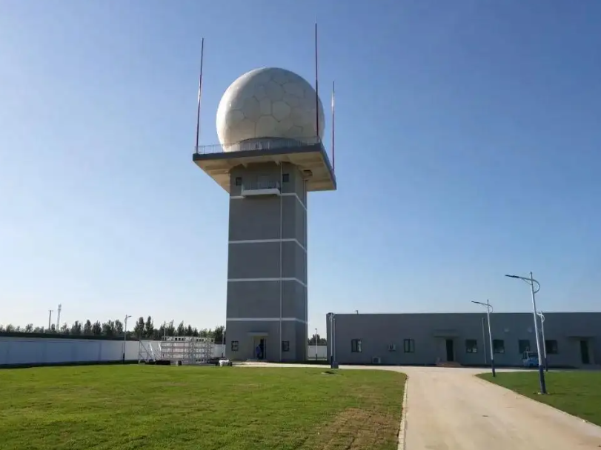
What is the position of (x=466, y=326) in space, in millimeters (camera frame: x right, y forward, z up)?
(15640, 51964, -9526)

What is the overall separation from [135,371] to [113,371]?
5.48ft

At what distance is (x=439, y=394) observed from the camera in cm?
2137

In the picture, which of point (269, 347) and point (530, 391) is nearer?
point (530, 391)

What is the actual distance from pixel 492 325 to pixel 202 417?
44.0m

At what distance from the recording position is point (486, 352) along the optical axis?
51.2 meters

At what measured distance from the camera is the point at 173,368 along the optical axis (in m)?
33.6

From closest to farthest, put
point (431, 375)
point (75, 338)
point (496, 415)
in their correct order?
point (496, 415)
point (431, 375)
point (75, 338)

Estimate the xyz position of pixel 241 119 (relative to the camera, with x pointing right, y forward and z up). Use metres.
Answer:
(-5.41, 50.74, 9.76)

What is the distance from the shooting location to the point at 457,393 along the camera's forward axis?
22252 mm

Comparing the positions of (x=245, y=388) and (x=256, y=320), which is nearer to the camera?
(x=245, y=388)

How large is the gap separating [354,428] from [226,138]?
42.9 meters

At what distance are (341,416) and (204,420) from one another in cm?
360

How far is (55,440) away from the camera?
9516mm

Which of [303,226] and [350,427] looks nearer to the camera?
[350,427]

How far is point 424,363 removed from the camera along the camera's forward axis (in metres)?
51.8

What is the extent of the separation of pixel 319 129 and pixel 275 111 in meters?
5.23

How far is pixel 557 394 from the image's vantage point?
2095 cm

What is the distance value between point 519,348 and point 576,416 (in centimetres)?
3813

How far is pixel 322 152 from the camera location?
49234 millimetres

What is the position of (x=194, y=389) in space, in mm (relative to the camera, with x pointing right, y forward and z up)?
(-3653, 18927, -5679)

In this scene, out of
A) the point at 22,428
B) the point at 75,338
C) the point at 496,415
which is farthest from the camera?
the point at 75,338

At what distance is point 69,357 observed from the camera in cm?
4527
